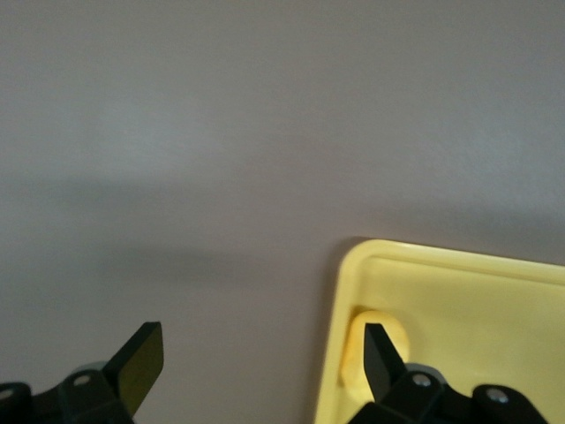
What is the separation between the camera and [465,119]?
32.6cm

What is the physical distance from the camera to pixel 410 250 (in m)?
0.329

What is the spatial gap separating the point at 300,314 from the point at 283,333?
29 mm

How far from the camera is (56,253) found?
1.294 ft

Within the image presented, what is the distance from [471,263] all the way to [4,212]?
51.7 centimetres

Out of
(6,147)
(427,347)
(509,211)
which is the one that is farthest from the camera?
(6,147)

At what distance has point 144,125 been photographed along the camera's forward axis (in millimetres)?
364

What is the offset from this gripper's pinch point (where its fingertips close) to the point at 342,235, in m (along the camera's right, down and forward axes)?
(0.070, -0.042, 0.189)

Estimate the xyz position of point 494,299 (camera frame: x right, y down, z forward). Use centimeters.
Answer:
(21.5, 8.6, 34.8)

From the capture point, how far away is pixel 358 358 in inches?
13.10

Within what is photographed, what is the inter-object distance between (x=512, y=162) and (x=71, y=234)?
0.473 m

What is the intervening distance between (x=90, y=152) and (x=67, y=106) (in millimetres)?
55

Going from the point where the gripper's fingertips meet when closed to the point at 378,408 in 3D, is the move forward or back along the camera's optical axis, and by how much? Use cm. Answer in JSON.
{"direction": "back", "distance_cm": 7.9}

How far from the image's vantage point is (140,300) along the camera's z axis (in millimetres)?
388

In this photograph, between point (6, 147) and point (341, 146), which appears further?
point (6, 147)

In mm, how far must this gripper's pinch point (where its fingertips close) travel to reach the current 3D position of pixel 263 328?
220

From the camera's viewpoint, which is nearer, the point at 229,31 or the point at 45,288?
the point at 229,31

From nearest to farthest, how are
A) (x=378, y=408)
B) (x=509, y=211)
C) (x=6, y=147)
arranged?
1. (x=378, y=408)
2. (x=509, y=211)
3. (x=6, y=147)

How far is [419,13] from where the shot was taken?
32.0 cm

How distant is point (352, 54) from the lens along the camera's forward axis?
1.085 feet

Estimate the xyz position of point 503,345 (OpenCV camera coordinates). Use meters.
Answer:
(0.227, 0.135, 0.352)

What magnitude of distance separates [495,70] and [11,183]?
1.729ft

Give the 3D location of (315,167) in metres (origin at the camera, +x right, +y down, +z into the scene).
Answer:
(0.031, -0.049, 0.348)

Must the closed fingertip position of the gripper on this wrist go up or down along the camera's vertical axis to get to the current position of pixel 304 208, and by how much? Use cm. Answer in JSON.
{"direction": "up", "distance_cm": 7.0}

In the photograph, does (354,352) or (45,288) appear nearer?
(354,352)

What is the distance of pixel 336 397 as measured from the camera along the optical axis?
0.373 m

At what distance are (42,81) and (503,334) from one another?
56.1 cm
